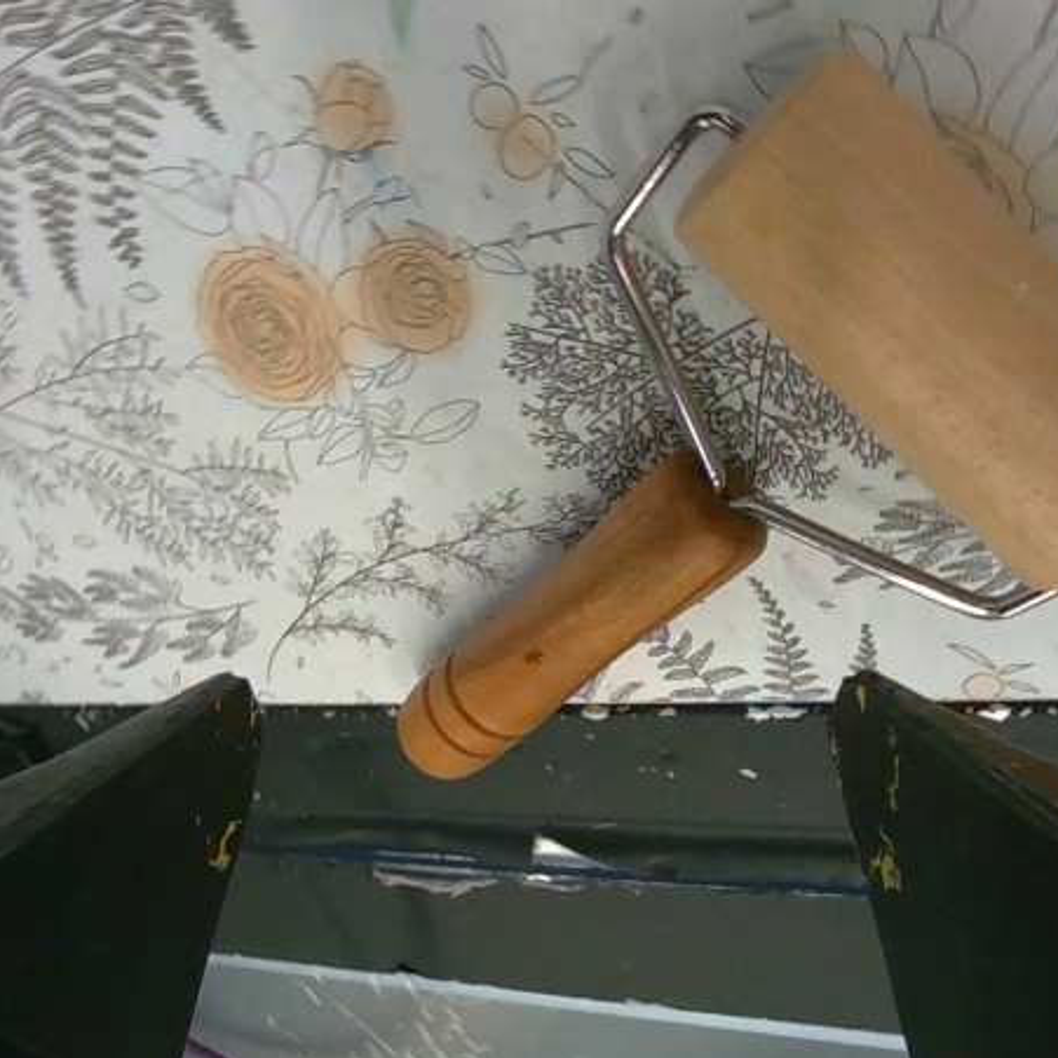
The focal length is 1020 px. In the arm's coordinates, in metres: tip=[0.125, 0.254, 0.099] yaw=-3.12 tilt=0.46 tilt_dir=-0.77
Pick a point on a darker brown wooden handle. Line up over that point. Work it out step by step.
Darker brown wooden handle: at (669, 545)
Where the gripper would land: (668, 484)
Offset right in the picture ≈ 0.003 m
Offset up in the picture ≈ -0.010 m
Picture right, in the arm's axes = (cos(yaw), sin(yaw)) = (cos(-3.12), sin(-3.12)) = (-1.000, -0.022)
Picture up, in the arm's axes = (-sin(yaw), cos(yaw)) = (0.022, -1.000)
Move = offset right × picture right + offset up × picture up = 0.003 × (-1.000, -0.022) + (-0.010) × (0.022, -1.000) = (-0.003, 0.010) m
New position = tip + move = (0.125, 0.254) + (-0.003, 0.010) = (0.122, 0.264) m
Distance to move = √((-0.003)² + 0.010²) = 0.010 m
Lined up already (within 0.02 m)? 0.010 < 0.02, so yes
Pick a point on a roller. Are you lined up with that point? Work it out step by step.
Roller: at (843, 221)
Where the gripper would land: (668, 484)
Offset right in the picture ≈ 0.029 m
Offset up in the picture ≈ 0.058 m
Picture right, in the arm's axes = (cos(yaw), sin(yaw)) = (cos(-3.12), sin(-3.12)) = (-1.000, -0.022)
Picture up, in the arm's axes = (-sin(yaw), cos(yaw)) = (0.022, -1.000)
Move = offset right × picture right + offset up × picture up = 0.029 × (-1.000, -0.022) + 0.058 × (0.022, -1.000) = (-0.028, -0.059) m
New position = tip + move = (0.125, 0.254) + (-0.028, -0.059) = (0.097, 0.195) m
Distance to move = √((-0.028)² + (-0.059)²) = 0.065 m
Lined up (within 0.02 m)? 0.065 ≥ 0.02, so no
